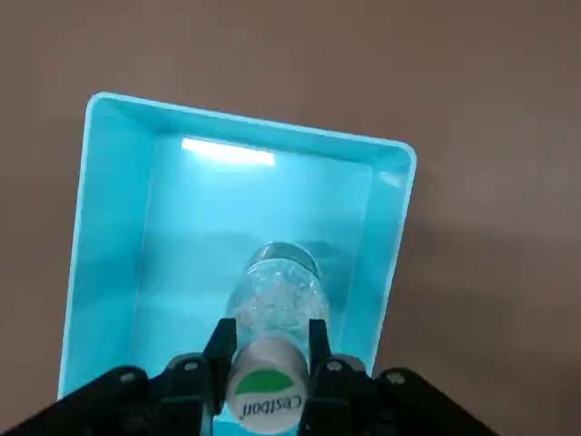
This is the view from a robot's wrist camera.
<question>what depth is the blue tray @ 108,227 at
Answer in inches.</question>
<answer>11.9 in</answer>
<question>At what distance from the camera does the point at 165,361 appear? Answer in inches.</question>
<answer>15.1 in</answer>
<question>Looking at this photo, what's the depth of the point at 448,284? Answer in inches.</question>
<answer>14.4 in</answer>
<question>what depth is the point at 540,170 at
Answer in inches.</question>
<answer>13.8 in</answer>
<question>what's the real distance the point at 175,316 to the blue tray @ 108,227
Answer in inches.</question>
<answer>5.0 in</answer>
